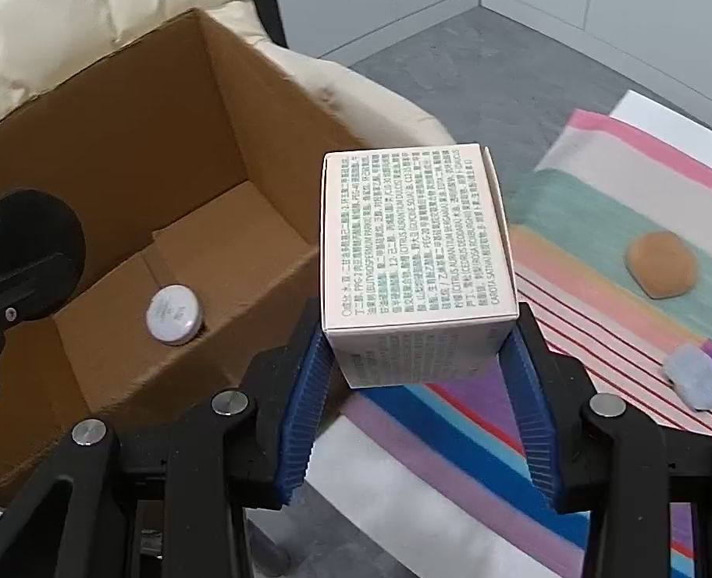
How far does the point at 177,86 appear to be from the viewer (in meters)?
0.385

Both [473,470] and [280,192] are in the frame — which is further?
[280,192]

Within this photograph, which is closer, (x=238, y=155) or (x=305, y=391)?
(x=305, y=391)

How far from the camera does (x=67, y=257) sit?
170 millimetres

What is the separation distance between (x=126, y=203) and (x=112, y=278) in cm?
8.9

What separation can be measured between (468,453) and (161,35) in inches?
15.81

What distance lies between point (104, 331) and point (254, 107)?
272 mm

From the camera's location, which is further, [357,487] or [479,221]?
[357,487]

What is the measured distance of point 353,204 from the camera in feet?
0.374

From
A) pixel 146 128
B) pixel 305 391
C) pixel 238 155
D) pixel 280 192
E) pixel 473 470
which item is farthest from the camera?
pixel 238 155

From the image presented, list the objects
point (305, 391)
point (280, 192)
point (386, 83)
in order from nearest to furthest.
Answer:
1. point (305, 391)
2. point (280, 192)
3. point (386, 83)

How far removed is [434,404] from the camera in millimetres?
338

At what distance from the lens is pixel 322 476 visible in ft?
1.065

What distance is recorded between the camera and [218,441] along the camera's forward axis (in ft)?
0.242

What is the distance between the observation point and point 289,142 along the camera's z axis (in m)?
0.349

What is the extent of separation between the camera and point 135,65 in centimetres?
34.4

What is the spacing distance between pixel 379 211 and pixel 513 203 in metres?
0.354

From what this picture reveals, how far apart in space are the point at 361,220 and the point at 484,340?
0.040 meters

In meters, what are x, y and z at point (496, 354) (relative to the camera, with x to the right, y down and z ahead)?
(0.035, 0.017, 0.118)

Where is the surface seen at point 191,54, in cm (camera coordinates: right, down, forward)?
(-15.1, -19.8, 36.9)

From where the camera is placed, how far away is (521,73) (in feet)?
3.931

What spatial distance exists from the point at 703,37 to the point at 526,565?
122.8 cm

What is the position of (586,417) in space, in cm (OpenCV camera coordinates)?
(3.8, 2.3, 7.3)
